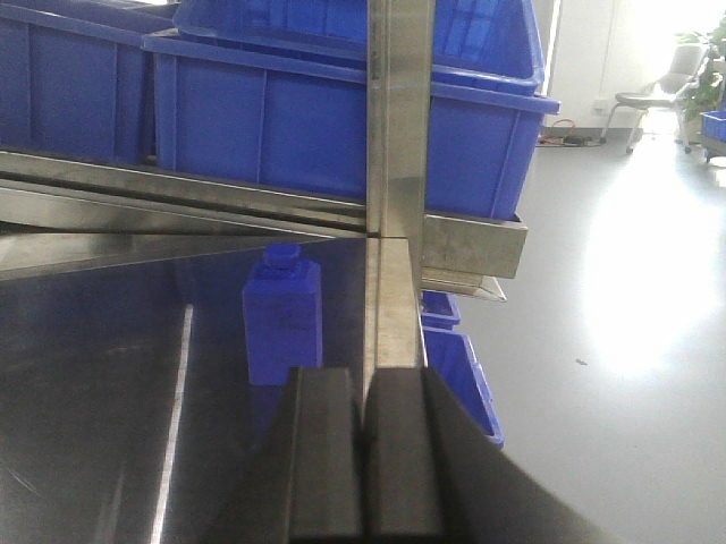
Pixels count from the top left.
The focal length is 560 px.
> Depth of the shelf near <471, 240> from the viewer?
665 mm
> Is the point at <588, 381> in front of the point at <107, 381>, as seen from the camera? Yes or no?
no
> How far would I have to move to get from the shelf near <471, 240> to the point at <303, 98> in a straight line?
255 mm
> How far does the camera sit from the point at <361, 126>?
643 mm
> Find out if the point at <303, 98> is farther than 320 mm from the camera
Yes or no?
yes
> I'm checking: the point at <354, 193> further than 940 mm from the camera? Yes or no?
no
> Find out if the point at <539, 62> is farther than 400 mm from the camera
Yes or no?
yes
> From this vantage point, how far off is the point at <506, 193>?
675 mm
